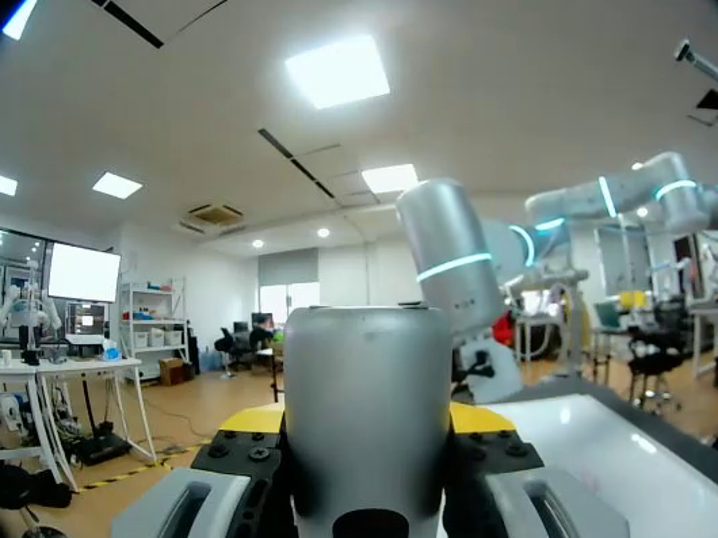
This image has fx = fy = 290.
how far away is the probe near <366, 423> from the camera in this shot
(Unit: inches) 2.6 inches
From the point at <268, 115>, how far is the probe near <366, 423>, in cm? 256.6 centimetres
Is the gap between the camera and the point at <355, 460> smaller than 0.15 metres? yes
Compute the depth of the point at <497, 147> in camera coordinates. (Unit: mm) 2618 millimetres
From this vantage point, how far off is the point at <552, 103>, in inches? 70.7 inches
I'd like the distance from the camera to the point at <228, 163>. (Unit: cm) 271.9 centimetres
